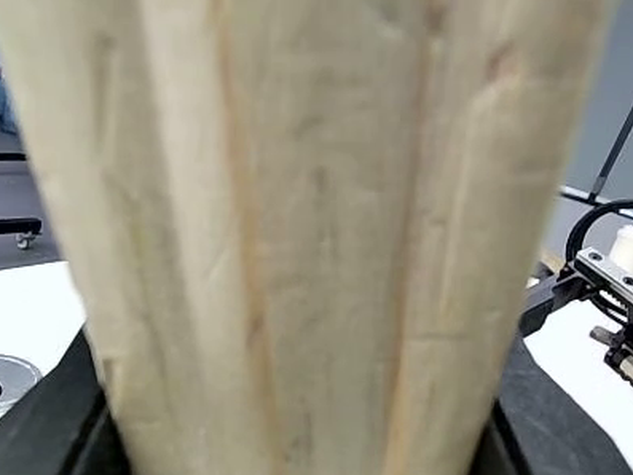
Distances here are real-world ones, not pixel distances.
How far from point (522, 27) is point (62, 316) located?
1.308 feet

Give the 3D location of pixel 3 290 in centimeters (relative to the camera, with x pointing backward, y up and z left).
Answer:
(-38.6, -4.3, 25.1)

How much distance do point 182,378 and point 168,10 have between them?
4.2 centimetres

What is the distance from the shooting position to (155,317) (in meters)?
0.053

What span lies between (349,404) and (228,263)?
2.2cm

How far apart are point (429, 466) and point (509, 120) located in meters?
0.044

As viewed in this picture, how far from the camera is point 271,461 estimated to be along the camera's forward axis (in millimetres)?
57

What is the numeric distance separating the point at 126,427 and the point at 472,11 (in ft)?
0.211

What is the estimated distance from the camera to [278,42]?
2.20 inches

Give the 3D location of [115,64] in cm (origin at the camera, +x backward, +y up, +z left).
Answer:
(-5.8, 2.0, 2.4)

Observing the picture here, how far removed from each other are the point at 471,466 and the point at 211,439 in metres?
0.032

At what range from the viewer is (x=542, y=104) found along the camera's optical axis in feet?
0.206

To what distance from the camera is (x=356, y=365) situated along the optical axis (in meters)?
0.055

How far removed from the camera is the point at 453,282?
0.054 metres

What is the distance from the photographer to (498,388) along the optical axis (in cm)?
5.8

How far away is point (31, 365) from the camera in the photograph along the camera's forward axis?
1.025ft

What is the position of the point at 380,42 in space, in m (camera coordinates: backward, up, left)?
(-0.058, 0.023, -0.008)

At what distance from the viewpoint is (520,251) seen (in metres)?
0.055
